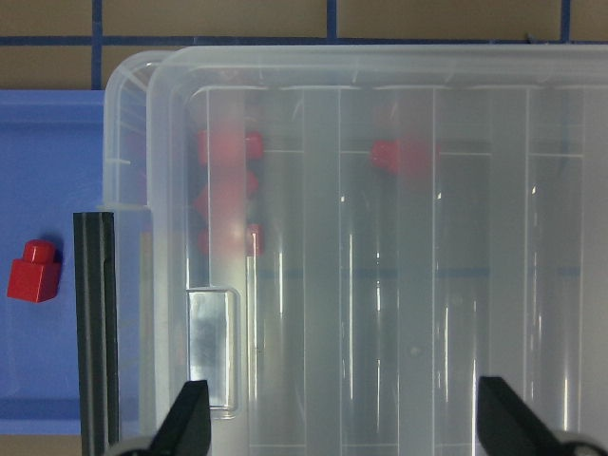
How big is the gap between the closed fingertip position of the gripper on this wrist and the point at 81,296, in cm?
18.7

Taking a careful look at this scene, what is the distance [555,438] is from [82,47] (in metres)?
0.50

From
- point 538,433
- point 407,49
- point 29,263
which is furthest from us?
point 29,263

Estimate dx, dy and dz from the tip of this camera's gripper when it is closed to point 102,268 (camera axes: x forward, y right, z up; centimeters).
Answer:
(10.9, -13.7, 3.4)

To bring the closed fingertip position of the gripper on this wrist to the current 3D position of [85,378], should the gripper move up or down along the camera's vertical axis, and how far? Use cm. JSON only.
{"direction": "down", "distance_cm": 3.5}

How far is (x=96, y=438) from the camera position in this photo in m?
0.27

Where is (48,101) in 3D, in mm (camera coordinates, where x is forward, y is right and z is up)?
(416, -244, 122)

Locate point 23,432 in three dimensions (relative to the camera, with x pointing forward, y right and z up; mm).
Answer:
(426, -276, -198)

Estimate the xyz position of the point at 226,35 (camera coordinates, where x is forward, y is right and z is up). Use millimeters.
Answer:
(445, -81, 196)

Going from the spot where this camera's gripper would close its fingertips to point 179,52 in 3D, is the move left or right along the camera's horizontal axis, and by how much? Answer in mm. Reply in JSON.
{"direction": "left", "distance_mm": 94}

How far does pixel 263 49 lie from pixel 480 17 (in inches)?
11.32

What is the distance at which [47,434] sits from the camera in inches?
16.79

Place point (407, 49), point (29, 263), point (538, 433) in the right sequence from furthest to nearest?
1. point (29, 263)
2. point (407, 49)
3. point (538, 433)

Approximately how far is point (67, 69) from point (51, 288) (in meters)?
0.22

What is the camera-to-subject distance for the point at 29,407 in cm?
43.9

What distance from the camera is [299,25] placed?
1.466 feet

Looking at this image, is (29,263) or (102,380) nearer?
(102,380)

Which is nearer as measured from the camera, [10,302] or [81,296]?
[81,296]

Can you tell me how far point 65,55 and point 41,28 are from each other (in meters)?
0.04

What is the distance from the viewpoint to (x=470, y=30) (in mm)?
450

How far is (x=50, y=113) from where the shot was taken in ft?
1.40

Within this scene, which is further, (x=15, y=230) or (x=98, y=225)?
(x=15, y=230)

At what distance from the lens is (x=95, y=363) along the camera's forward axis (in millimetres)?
271

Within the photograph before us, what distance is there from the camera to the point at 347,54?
273 mm

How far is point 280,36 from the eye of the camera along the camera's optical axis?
17.58 inches

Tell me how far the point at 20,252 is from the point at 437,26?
1.582 feet

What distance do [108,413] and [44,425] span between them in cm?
21.6
